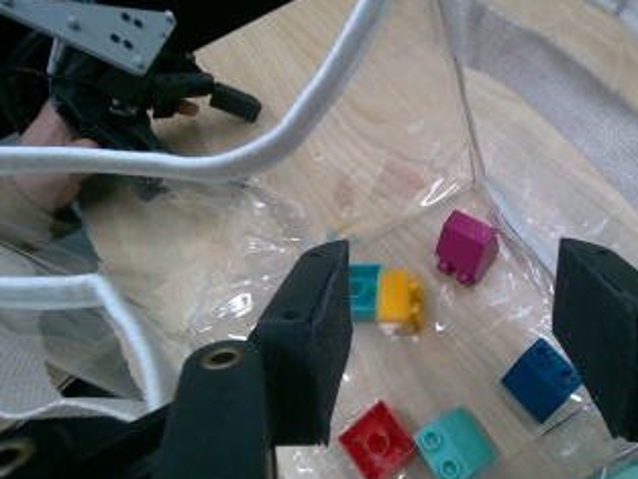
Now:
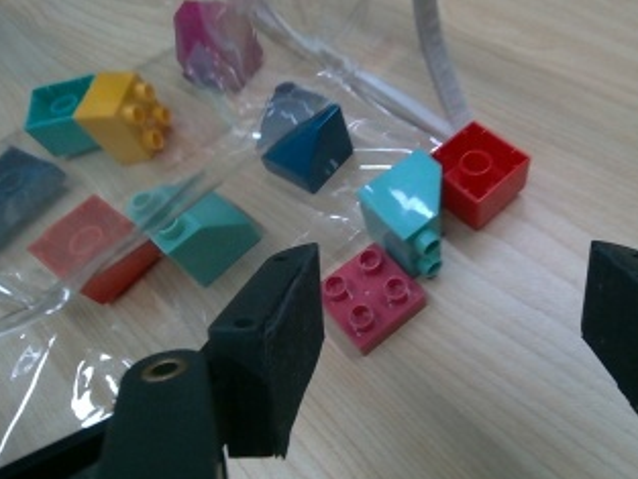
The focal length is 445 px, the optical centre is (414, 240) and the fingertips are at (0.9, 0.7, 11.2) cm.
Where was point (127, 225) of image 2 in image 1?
[408, 440]
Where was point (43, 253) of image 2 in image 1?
[350, 447]
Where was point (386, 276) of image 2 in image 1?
out of view
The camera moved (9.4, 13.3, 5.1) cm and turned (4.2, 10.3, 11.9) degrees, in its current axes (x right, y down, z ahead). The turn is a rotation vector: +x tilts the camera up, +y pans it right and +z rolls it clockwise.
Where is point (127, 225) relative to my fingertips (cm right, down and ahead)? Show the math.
In image 1: (408, 440)
Lens distortion: small
Without the rotation = (408, 440) rotated by (-4.2, -10.3, -11.9) degrees = (373, 488)
Disparity in y = 488 − 225 = 263 px
Pixels from centre = 488 − 240 = 248 px
Depth = (focal length × move down − pixels from centre × move ahead) ÷ disparity = (445 × 13.3 − 248 × 5.1) ÷ 263 = (5918.5 − 1264.8) ÷ 263 = 4653.7 ÷ 263 = 17.7 cm
Right of the camera ≈ -11.6 cm
Down from the camera ≈ -0.6 cm
From the fingertips = (right, down, depth) − fingertips = (-11.6, -0.6, 17.7) − (0.9, 0.7, 11.2) = (-12.5, -1.3, 6.5) cm
Between the fingers? no
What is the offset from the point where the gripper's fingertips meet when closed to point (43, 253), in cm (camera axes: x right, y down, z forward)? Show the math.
In image 1: (350, 447)
Lens distortion: small
Without the rotation = (350, 447) rotated by (-4.2, -10.3, -11.9) degrees = (314, 514)
Disparity in x = 314 − 43 = 271 px
Pixels from centre = 314 − 414 = -100 px
Depth = (focal length × move right − pixels from centre × move ahead) ÷ disparity = (445 × 9.4 − (-100) × 5.1) ÷ 271 = (4183 − (-510)) ÷ 271 = 4693 ÷ 271 = 17.3 cm
Right of the camera ≈ -14.6 cm
Down from the camera ≈ 0.5 cm
From the fingertips = (right, down, depth) − fingertips = (-14.6, 0.5, 17.3) − (0.9, 0.7, 11.2) = (-15.5, -0.2, 6.1) cm
Between the fingers? no
